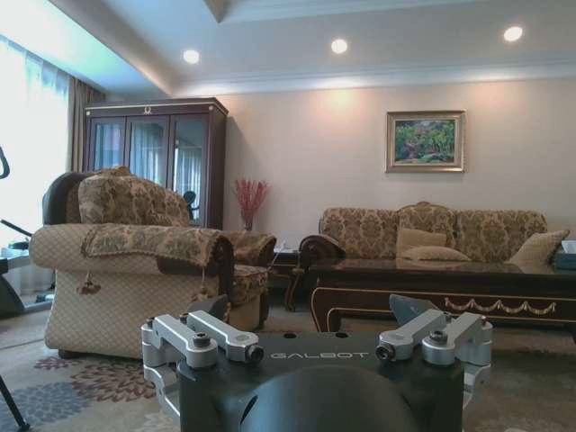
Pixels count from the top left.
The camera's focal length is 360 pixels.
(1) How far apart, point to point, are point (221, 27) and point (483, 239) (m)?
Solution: 3.08 m
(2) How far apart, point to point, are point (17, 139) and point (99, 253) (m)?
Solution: 2.74 m
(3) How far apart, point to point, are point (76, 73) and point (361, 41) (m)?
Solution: 3.04 m
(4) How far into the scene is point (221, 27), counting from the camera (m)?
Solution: 3.20 m
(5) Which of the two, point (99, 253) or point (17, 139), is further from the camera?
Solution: point (17, 139)
